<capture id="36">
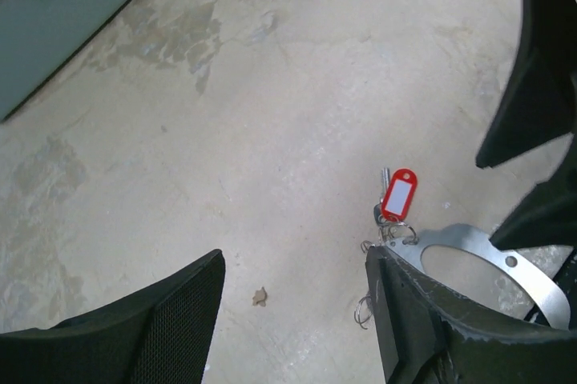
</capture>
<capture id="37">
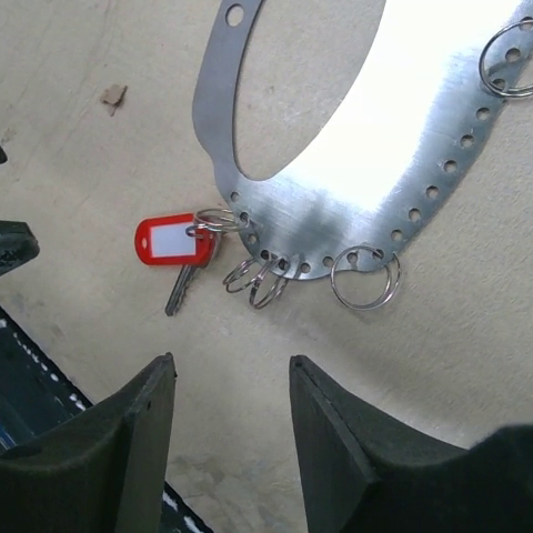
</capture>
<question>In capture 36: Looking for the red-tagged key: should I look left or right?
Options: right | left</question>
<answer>right</answer>
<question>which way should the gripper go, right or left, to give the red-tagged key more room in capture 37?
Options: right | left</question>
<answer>right</answer>
